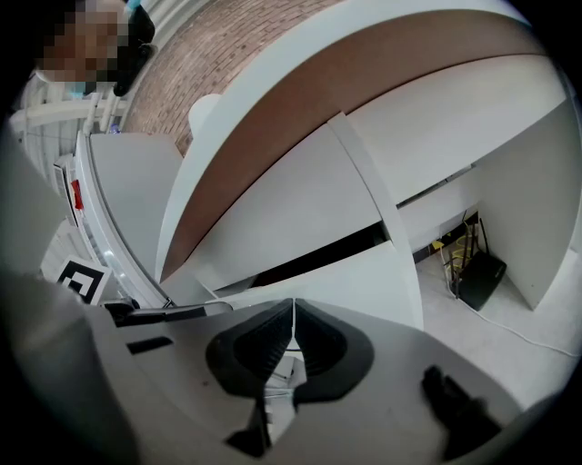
Is pixel (168,256) or pixel (174,169) the nearer one?
Answer:
pixel (168,256)
Pixel (388,128) is how far from pixel (319,143)?
Answer:
45 millimetres
Which is more close to camera, pixel (388,128) or pixel (196,227)?
Answer:
pixel (388,128)
Could you check if pixel (319,143) is closer to the camera than 100 millimetres? Answer yes or no.
Answer:
yes
